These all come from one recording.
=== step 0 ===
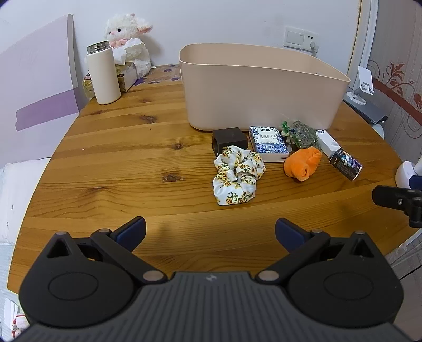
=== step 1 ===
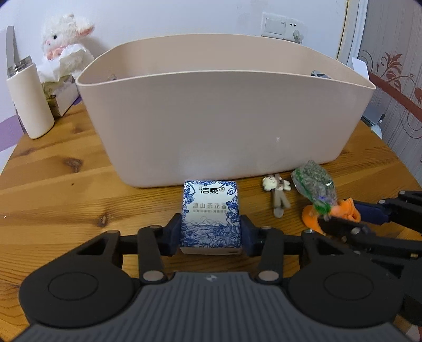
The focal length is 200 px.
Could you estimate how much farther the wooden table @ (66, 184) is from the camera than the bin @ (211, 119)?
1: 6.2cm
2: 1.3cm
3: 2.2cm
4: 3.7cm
1
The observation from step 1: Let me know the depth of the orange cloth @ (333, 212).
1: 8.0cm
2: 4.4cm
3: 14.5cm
3
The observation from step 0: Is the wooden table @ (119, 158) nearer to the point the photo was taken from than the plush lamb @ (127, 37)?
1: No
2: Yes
2
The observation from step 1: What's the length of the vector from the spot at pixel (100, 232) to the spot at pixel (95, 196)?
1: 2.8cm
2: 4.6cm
2
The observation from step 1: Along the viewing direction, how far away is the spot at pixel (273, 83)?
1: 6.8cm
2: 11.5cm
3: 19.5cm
2
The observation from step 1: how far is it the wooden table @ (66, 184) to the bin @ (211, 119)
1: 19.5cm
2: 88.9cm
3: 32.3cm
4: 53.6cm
1
